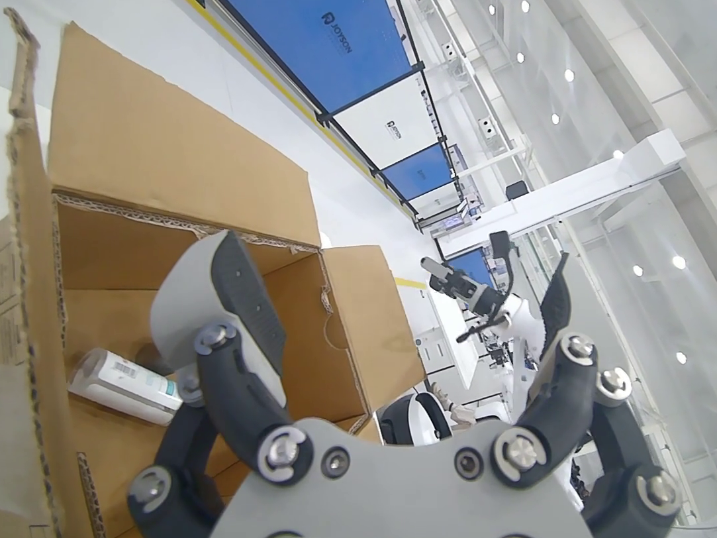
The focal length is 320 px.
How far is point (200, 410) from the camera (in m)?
0.081
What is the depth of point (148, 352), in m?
0.322
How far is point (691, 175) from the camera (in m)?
4.171
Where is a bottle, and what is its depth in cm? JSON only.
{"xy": [104, 377], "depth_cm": 24.7}
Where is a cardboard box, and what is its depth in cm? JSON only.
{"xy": [148, 170], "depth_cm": 22.4}
